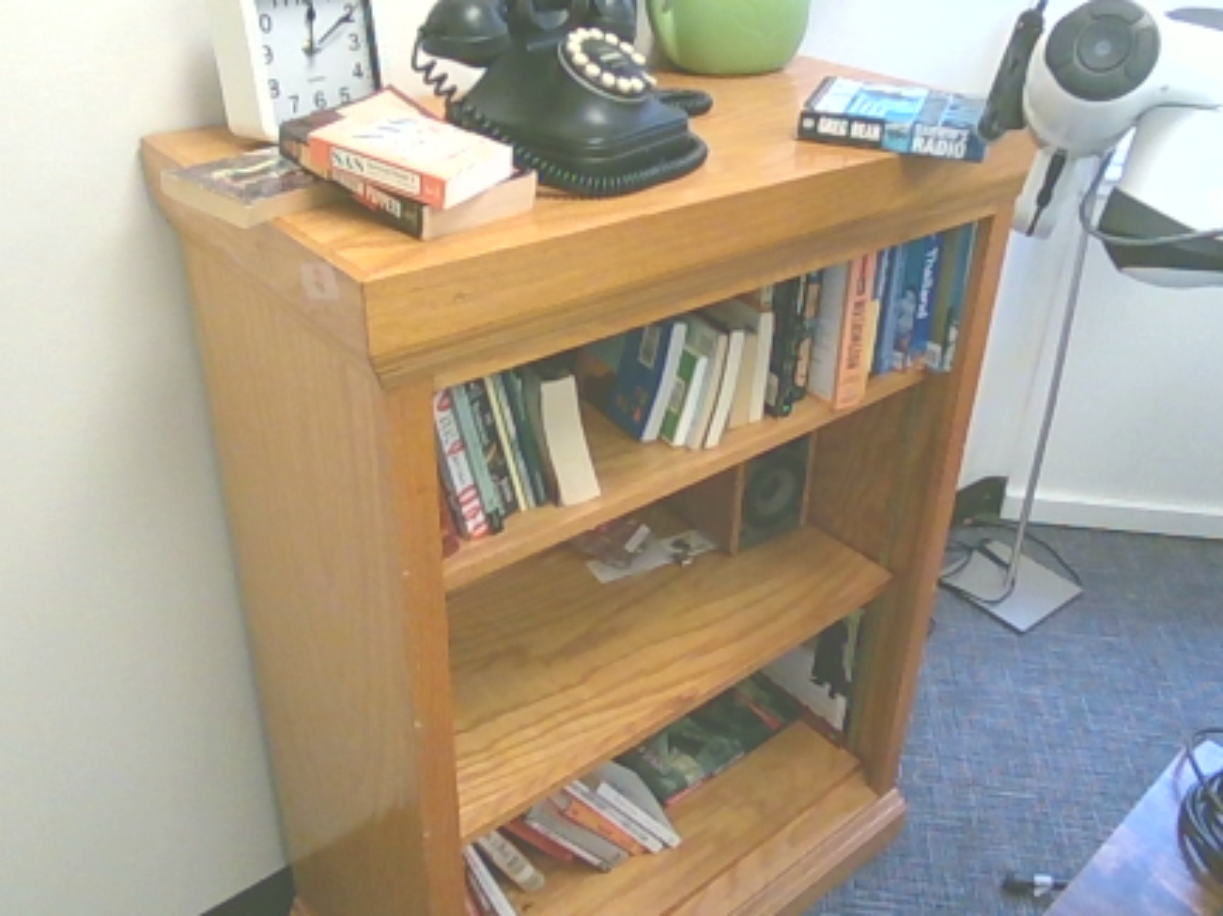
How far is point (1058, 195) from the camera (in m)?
0.898
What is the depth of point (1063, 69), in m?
0.734
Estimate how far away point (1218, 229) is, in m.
0.726
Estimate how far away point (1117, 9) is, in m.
0.718
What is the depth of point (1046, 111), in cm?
77.0
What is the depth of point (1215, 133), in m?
0.732
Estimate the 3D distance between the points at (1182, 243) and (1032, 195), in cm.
18.1
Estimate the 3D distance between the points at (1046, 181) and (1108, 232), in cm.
12.1
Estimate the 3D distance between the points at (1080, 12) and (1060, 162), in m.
0.170
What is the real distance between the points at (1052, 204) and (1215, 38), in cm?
19.4
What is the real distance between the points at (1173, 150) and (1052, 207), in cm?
15.8
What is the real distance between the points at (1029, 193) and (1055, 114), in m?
0.149
